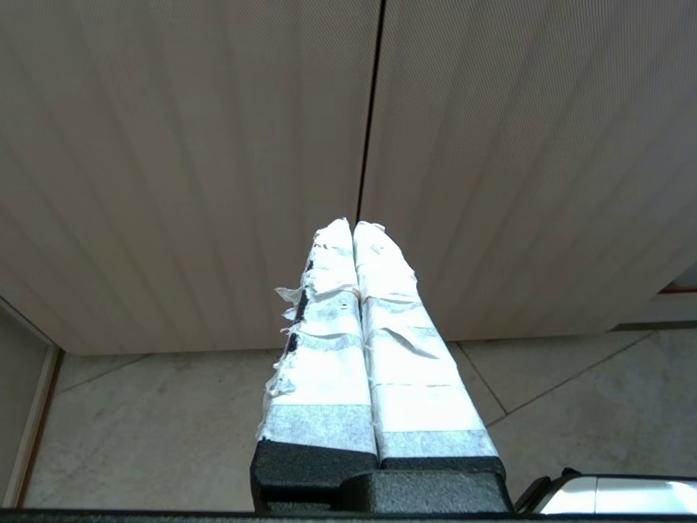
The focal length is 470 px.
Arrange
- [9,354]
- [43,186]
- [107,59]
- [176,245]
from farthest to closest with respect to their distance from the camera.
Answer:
[9,354]
[176,245]
[43,186]
[107,59]

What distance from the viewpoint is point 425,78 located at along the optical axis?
1.084 feet

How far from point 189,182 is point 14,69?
143mm

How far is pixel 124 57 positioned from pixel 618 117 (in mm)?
362

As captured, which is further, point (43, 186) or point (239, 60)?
point (43, 186)

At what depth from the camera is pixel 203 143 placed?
1.173ft

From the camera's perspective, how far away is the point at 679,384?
78.0cm

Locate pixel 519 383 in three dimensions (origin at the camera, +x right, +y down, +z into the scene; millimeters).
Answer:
(269, 194, 764)

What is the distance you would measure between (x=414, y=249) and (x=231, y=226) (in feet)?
0.638

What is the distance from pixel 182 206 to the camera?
0.415 meters

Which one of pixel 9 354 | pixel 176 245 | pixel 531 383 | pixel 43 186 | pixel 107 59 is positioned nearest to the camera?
pixel 107 59

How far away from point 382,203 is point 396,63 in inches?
5.76

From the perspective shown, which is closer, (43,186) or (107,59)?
(107,59)

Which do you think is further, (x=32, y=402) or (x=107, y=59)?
(x=32, y=402)

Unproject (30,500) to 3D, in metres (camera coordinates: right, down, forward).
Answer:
(-0.438, 0.330, 0.606)

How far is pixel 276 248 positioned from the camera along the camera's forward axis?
48.3 centimetres

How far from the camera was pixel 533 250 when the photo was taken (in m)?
0.533

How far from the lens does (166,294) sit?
0.545m

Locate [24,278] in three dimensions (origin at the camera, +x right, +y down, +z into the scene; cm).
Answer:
(-35.9, 1.9, 49.2)

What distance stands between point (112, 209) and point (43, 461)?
17.69 inches

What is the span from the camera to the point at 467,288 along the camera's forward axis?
1.952 feet

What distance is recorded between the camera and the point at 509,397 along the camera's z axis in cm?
75.1

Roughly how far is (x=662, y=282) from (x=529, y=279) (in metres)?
0.183
